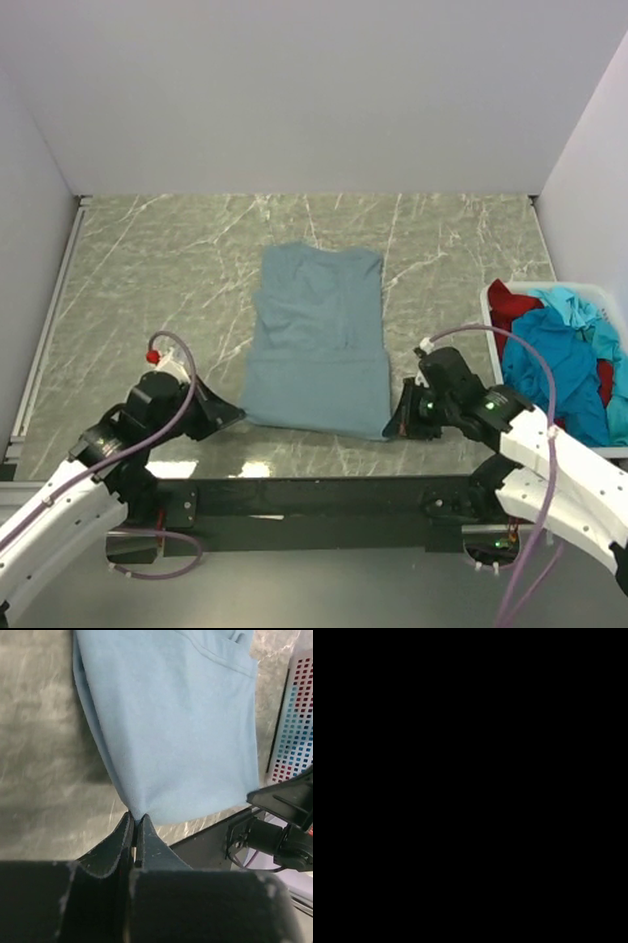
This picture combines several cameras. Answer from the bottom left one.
The fabric located at column 169, row 721: more than 30 centimetres from the lens or not? Return a boolean. False
closer one? the spot at column 190, row 641 / the spot at column 28, row 698 The spot at column 28, row 698
What's the distance from my viewpoint to the spot at column 257, row 717? Report lengths in cm. Roughly is fine. 45 centimetres
Who is nearer to the camera, the spot at column 29, row 751 or the spot at column 309, row 816? The spot at column 29, row 751
For this photo, is the spot at column 3, row 712 or the spot at column 247, row 809 closer to the camera? The spot at column 3, row 712
